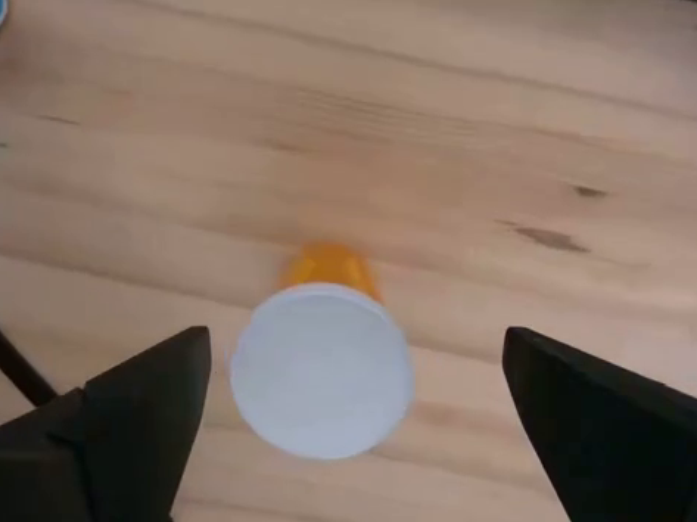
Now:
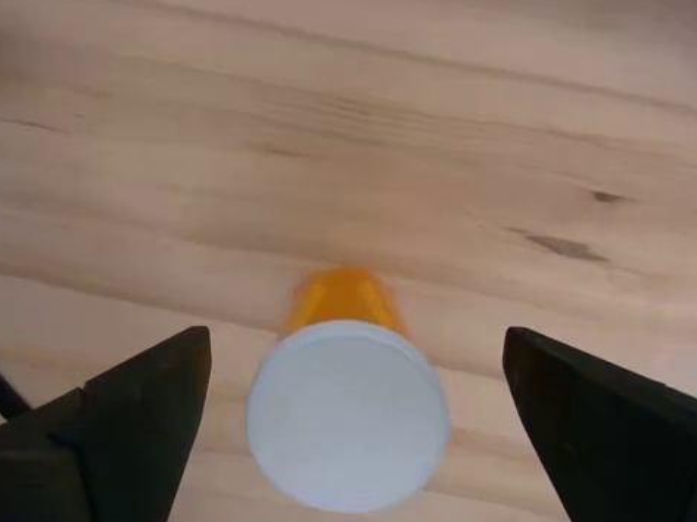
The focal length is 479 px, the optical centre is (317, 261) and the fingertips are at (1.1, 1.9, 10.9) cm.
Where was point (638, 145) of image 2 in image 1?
[619, 144]
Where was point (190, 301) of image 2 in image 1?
[192, 284]
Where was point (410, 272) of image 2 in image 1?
[401, 258]
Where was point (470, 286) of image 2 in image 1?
[456, 273]
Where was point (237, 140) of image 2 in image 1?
[245, 136]
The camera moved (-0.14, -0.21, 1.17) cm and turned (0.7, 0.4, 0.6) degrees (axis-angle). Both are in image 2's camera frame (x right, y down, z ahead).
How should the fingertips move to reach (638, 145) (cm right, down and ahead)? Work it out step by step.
Same point in image 1: (619, 144)
Lens distortion: small
Without the rotation = (619, 144) rotated by (-0.7, -0.4, -0.6) degrees = (612, 148)
Parallax in x = 612 - 638 = -26 px
Pixels from centre = 612 - 317 = 295 px
Depth = (focal length * move right - pixels from centre * move ahead) / parallax = (479 * (-0.14) - 295 * 1.17) / (-26) = (-67.06 - 345.15) / (-26) = -412.21 / (-26) = 15.9 cm
Right of the camera = (x - centre x) * depth / focal length = (638 - 317) * 15.9 / 479 = 10.7 cm
Down from the camera = (y - centre y) * depth / focal length = (145 - 261) * 15.9 / 479 = -3.9 cm
From the fingertips = (right, down, depth) - fingertips = (10.7, -3.9, 15.9) - (1.1, 1.9, 10.9) = (9.6, -5.8, 5.0) cm
Between the fingers? no
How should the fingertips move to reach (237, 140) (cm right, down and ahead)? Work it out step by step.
Same point in image 1: (245, 136)
Lens distortion: small
Without the rotation = (245, 136) rotated by (-0.7, -0.4, -0.6) degrees = (241, 143)
Parallax in x = 241 - 237 = 4 px, too small to triangulate
Depth: about 15.6 cm
Right of the camera = (x - centre x) * depth / focal length = (237 - 317) * 15.6 / 479 = -2.6 cm
Down from the camera = (y - centre y) * depth / focal length = (140 - 261) * 15.6 / 479 = -3.9 cm
From the fingertips = (right, down, depth) - fingertips = (-2.6, -3.9, 15.6) - (1.1, 1.9, 10.9) = (-3.7, -5.8, 4.7) cm
Between the fingers? no
